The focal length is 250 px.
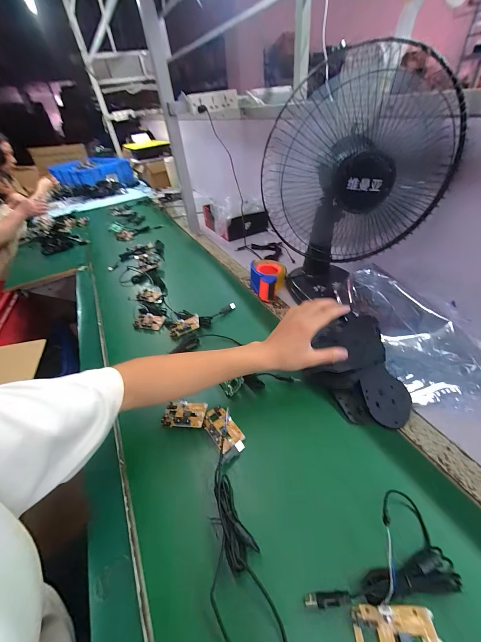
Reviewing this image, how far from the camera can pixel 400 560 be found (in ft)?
0.989

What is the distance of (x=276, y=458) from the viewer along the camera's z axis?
1.511 ft

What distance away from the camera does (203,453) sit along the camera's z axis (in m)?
0.447

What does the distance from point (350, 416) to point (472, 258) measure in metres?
0.472

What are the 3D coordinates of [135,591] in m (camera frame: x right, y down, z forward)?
(-0.124, 0.319, 0.299)

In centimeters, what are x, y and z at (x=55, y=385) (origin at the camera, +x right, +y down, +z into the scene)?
(-21.8, 7.5, 29.8)

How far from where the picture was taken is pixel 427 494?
1.156ft

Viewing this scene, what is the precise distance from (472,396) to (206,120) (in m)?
1.803

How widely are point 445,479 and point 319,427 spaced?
0.180 metres

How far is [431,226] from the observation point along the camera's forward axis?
57.0cm

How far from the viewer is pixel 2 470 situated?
0.233 m

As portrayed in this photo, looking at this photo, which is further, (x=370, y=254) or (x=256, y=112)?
(x=256, y=112)

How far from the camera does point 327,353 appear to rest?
0.407 m

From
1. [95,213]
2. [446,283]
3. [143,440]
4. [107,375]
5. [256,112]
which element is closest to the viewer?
[107,375]

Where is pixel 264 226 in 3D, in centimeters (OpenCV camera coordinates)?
(9.9, -39.8, 106.5)

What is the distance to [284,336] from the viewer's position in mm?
403

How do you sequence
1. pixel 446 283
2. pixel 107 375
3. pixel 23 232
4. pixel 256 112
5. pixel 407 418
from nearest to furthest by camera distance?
pixel 107 375, pixel 407 418, pixel 446 283, pixel 256 112, pixel 23 232

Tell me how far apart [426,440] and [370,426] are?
0.258 feet

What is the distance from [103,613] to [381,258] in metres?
0.810

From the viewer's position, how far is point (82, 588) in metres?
0.419

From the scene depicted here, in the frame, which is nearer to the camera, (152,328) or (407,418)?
(407,418)

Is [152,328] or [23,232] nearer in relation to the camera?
[152,328]

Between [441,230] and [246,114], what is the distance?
85.3 cm
